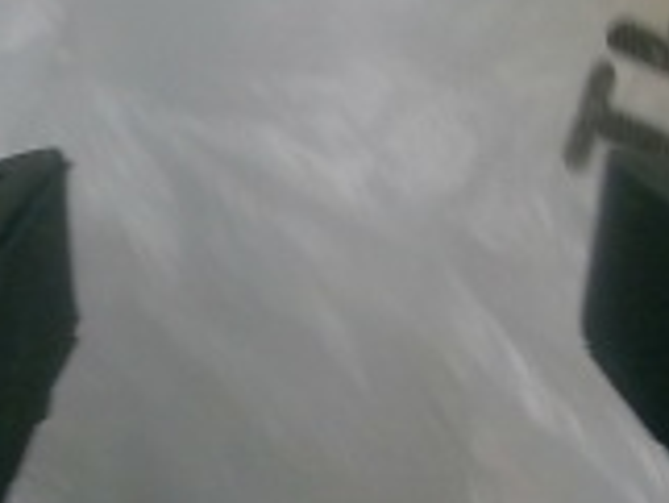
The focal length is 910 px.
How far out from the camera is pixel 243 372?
159 mm

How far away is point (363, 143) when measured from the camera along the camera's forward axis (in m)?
0.19

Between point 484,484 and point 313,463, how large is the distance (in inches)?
1.20

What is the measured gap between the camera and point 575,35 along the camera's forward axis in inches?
8.46

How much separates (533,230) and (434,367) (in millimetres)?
39

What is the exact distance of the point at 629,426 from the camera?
0.575 ft

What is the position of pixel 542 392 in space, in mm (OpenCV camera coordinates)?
(38, 26, 173)

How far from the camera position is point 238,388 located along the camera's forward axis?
0.16m

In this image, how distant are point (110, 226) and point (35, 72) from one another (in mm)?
36

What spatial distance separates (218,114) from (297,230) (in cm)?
2.9

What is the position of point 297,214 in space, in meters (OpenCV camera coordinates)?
(-0.008, -0.007, 0.175)

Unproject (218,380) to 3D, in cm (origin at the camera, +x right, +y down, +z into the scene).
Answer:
(-2.0, 2.2, 15.7)

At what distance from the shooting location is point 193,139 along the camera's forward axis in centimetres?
17.5

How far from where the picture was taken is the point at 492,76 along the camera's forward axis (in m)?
0.20

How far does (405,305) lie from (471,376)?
0.057ft

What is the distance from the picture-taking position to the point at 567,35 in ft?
0.70

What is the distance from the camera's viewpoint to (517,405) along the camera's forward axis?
0.560 feet

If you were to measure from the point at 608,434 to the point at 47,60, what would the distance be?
5.06 inches
